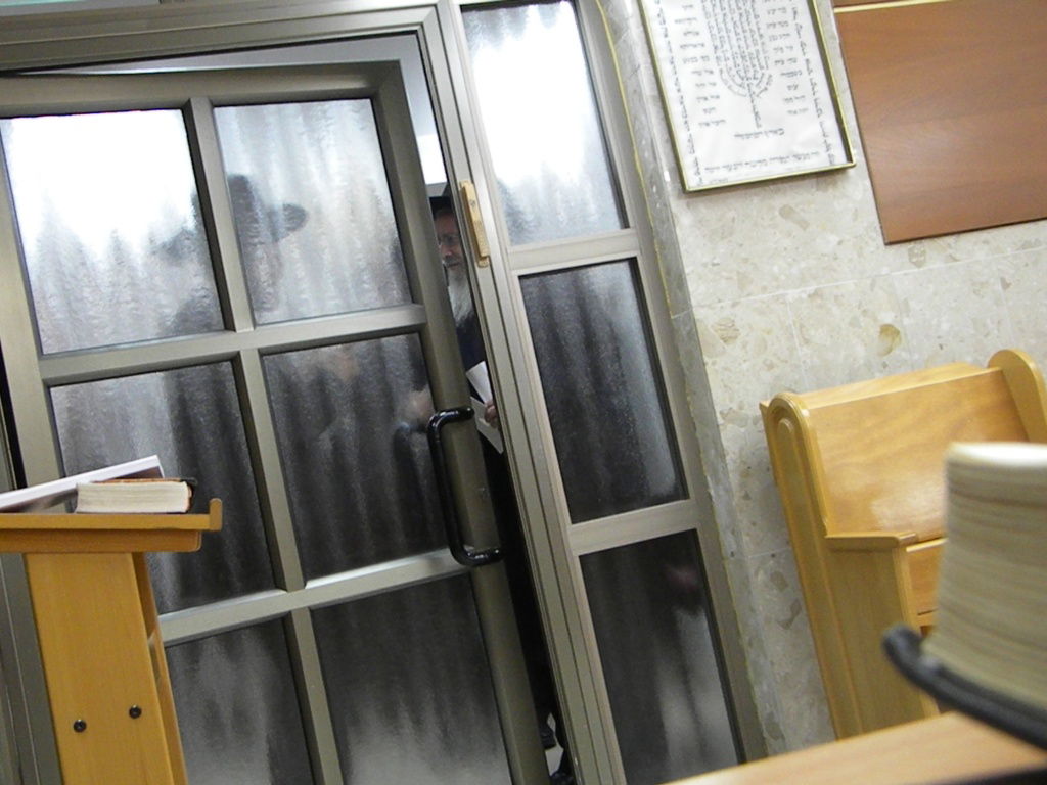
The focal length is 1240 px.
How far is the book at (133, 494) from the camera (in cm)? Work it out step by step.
Edge pixels: (76, 496), (192, 496)
True size: about 15.1 cm
Size in the image = 192 - 76 = 116 px
Distance from the camera = focal length * true size / size in the image = 1240 * 15.1 / 116 = 161.4 cm
